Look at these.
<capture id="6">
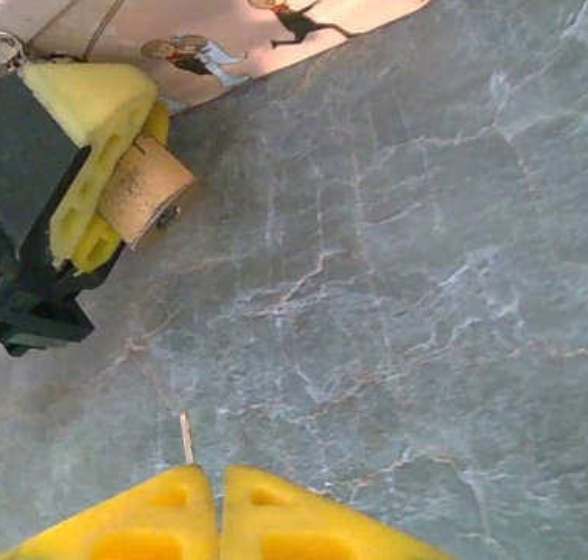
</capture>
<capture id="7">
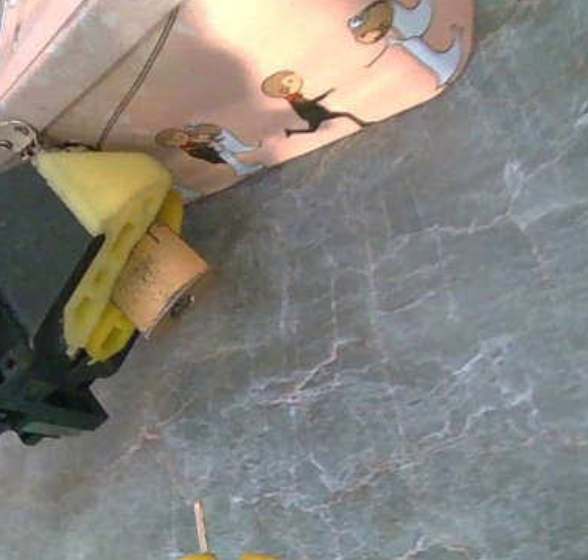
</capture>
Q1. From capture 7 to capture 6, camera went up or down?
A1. Down

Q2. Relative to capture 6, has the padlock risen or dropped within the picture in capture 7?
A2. Dropped

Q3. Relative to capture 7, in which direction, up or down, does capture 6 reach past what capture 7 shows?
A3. Down

